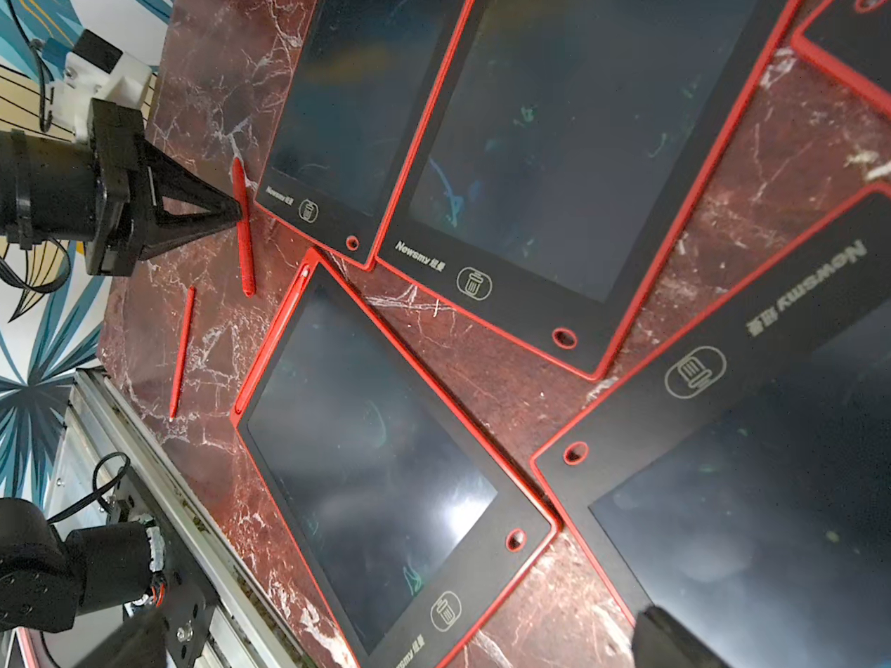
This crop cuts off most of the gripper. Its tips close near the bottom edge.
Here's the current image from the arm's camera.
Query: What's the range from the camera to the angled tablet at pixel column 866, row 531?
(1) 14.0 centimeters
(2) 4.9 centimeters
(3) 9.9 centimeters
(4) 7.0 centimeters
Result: 1
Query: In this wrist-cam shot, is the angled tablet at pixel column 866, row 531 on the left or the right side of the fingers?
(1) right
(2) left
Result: 1
